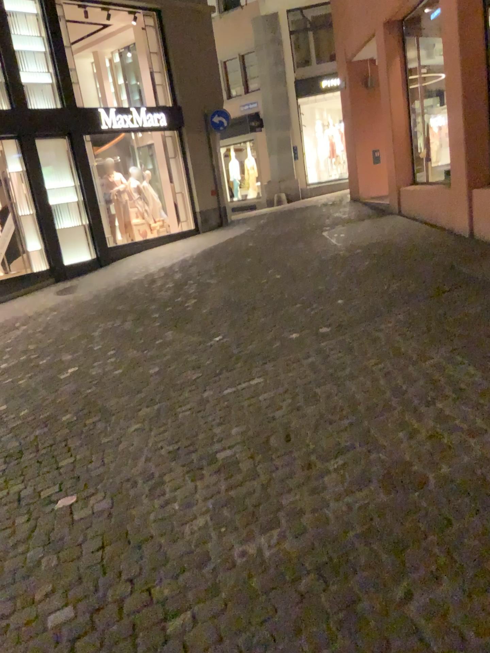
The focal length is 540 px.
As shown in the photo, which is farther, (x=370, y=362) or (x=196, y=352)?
(x=196, y=352)

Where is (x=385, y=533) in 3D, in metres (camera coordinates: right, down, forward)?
(0.53, 0.80, 2.03)

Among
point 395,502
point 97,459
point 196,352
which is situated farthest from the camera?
point 196,352

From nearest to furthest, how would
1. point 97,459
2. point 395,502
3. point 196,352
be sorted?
point 395,502 < point 97,459 < point 196,352

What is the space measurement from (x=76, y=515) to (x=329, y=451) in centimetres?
129

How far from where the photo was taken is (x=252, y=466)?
273 centimetres

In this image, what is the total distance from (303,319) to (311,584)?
318 cm

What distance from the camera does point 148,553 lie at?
7.40ft

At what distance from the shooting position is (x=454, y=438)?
2531 mm

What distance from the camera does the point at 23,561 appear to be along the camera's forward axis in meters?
2.40

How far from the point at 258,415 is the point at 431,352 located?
1.23m

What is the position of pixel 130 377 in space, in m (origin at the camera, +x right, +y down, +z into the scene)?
(-0.98, 0.50, 4.67)

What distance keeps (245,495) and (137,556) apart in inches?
21.2

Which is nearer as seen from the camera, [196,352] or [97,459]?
[97,459]

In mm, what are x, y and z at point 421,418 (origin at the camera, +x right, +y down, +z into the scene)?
(911, 509, 2797)

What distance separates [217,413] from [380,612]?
1.93m

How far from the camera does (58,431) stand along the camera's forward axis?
3.86 m

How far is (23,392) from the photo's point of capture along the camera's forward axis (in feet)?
16.3

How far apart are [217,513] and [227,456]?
1.66ft

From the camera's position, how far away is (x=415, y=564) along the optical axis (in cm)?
185

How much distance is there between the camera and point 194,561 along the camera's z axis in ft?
6.99

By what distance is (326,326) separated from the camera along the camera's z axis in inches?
179
